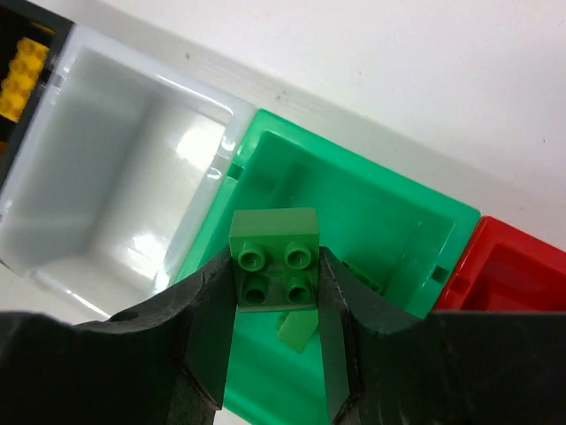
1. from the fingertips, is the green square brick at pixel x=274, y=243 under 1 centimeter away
no
